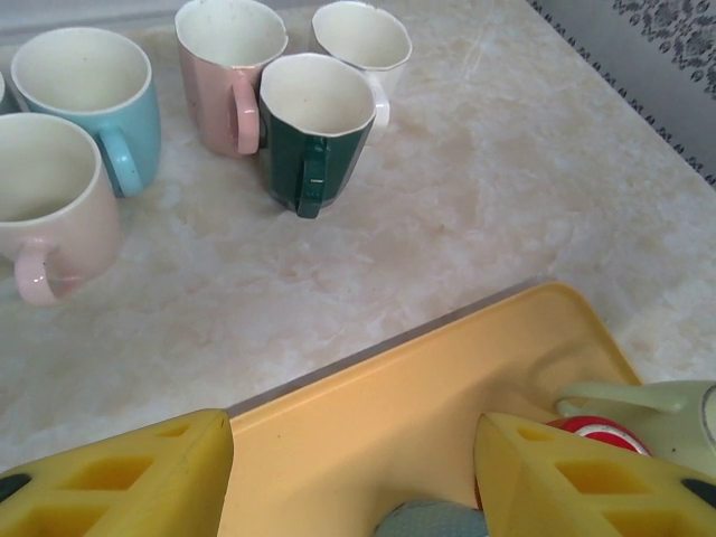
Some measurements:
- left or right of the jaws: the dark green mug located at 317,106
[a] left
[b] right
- a
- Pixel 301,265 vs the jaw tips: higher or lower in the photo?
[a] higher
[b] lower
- a
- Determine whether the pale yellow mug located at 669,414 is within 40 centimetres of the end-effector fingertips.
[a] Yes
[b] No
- a
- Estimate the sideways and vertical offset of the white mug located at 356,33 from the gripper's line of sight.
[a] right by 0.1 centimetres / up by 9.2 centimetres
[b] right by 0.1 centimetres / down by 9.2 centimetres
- a
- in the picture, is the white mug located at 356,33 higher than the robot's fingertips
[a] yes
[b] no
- a
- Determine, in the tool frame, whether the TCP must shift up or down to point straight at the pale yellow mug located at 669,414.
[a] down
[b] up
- a
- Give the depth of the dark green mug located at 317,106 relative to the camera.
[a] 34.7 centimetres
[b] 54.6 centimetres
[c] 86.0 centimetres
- a
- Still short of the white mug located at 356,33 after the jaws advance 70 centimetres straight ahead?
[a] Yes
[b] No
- b
